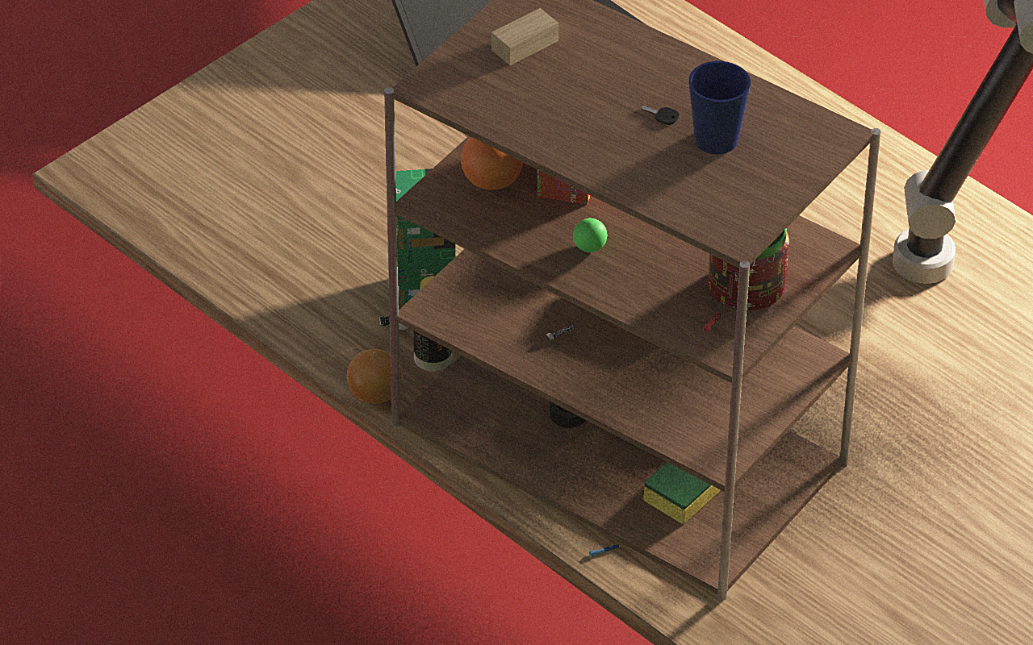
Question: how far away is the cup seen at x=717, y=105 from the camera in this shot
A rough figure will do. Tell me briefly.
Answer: Close to 4.2 m.

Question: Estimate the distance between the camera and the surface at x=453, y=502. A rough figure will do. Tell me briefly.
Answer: Roughly 5.6 m from the viewpoint.

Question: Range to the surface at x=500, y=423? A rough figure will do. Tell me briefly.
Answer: Close to 4.8 m.

